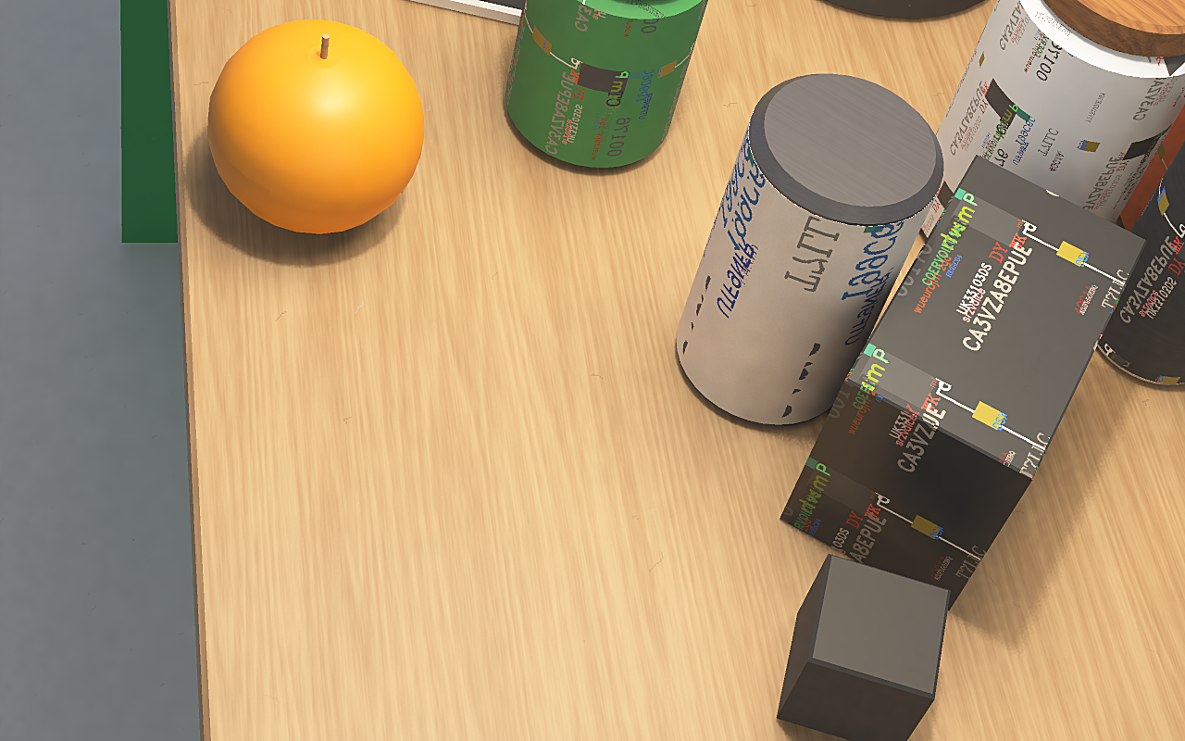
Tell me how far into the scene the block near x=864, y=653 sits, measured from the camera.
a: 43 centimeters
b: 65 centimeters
b
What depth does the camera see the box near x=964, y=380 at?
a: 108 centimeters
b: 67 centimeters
b
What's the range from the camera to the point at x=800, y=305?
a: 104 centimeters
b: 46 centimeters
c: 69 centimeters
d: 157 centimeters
c
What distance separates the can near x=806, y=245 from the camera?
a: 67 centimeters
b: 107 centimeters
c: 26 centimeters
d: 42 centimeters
a
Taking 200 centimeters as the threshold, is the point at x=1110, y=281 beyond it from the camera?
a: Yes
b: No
b
